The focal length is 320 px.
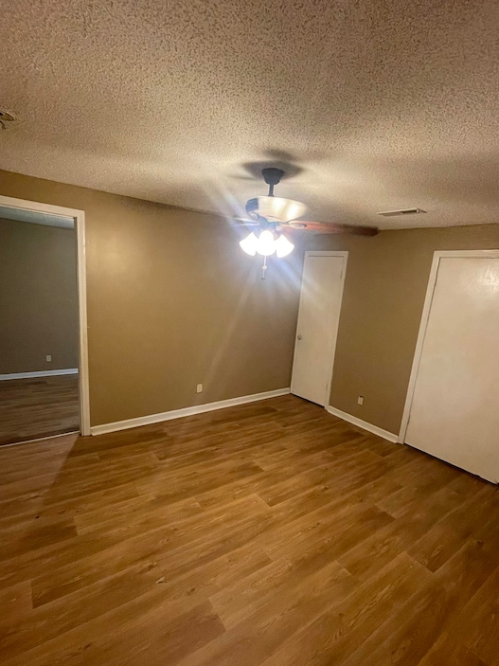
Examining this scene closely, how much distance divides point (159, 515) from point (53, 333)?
13.4ft

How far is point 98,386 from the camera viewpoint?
3294mm

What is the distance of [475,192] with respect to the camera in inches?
82.4

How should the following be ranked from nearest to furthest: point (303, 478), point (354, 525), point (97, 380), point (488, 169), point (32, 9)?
point (32, 9)
point (488, 169)
point (354, 525)
point (303, 478)
point (97, 380)

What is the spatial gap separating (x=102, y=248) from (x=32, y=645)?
284 cm

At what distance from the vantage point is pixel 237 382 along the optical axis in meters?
4.33

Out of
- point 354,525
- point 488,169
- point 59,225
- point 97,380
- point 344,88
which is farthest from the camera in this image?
point 59,225

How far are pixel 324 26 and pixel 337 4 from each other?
0.07 meters

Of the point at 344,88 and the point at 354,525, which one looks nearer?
the point at 344,88

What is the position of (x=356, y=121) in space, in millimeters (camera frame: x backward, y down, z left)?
(-1379, -877, -452)

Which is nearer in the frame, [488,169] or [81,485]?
[488,169]

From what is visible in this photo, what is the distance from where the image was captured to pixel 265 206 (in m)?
1.86

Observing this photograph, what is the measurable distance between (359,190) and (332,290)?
2.06m

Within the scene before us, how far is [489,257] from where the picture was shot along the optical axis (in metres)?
2.88

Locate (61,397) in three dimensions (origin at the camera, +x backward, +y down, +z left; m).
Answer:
(-4.37, 0.90, 2.54)

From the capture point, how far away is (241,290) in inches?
162

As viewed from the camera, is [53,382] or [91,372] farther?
[53,382]

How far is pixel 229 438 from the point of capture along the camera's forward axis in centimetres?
343

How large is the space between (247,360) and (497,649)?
11.1 ft

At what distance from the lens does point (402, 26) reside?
2.90 feet

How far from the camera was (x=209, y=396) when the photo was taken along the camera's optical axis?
4103mm

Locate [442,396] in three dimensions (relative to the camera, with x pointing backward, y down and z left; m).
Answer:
(-3.20, 0.67, -2.02)

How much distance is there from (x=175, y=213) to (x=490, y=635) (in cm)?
402
